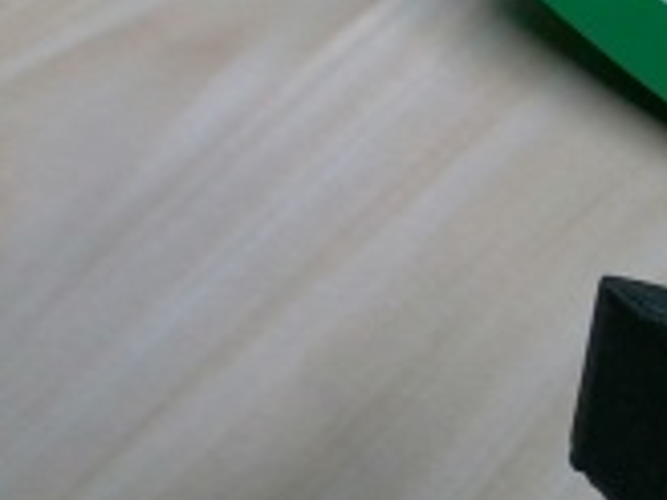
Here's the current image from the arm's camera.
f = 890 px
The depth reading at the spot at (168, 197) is 169 millimetres.
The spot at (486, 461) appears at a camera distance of 157 millimetres.
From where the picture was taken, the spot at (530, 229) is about 180 millimetres away.
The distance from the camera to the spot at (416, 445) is 156 millimetres.
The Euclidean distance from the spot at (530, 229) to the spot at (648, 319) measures 89 millimetres.
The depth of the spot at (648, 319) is 92 millimetres.
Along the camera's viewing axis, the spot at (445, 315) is 169 millimetres out.
